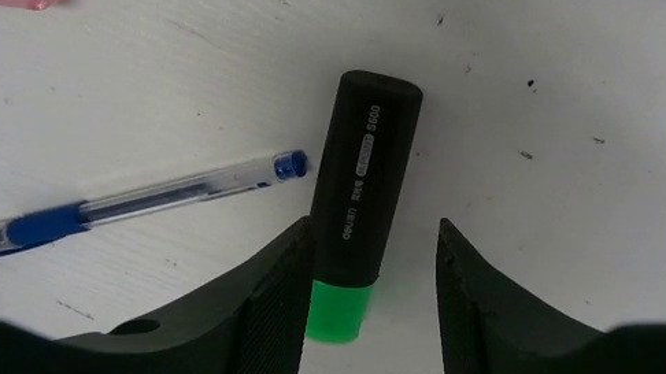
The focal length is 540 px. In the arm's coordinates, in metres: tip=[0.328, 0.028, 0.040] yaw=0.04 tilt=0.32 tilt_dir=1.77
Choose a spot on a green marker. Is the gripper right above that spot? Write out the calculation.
Green marker: at (362, 148)
Spot straight below the gripper: (379, 190)
Offset right in the picture ~ -0.004 m
Offset up in the picture ~ 0.014 m
Picture right, in the arm's axes = (cos(yaw), sin(yaw)) = (cos(0.04), sin(0.04)) = (0.999, 0.040)
Picture up, in the arm's axes = (-sin(yaw), cos(yaw)) = (-0.040, 0.999)
Move = offset right * picture right + offset up * picture up = -0.004 * (0.999, 0.040) + 0.014 * (-0.040, 0.999) = (-0.005, 0.014) m
New position = tip + move = (0.328, 0.028) + (-0.005, 0.014) = (0.323, 0.042) m
Length of the move = sqrt((-0.005)**2 + 0.014**2) = 0.015 m
Lined up (within 0.02 m)? 0.015 < 0.02, so yes
